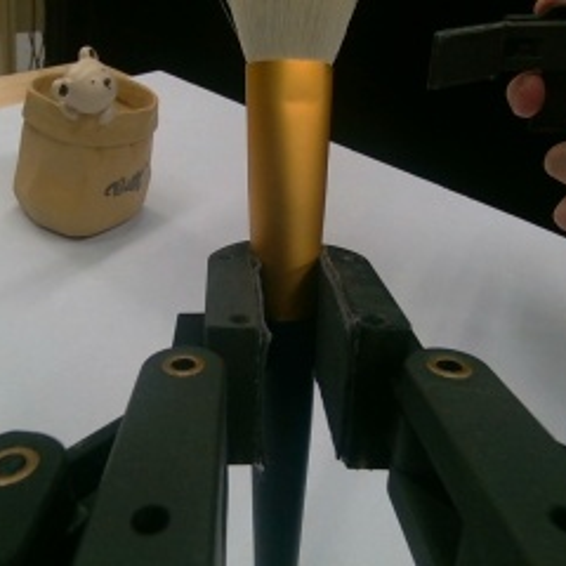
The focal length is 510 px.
Q1. Can you tell whether the cup near column 86, row 161 is broader than 0.03 m? Reply YES or NO.
A1. YES

Q2. Which has the larger distance to the camera, the brush near column 288, row 201 or the cup near column 86, row 161?
A2. the cup

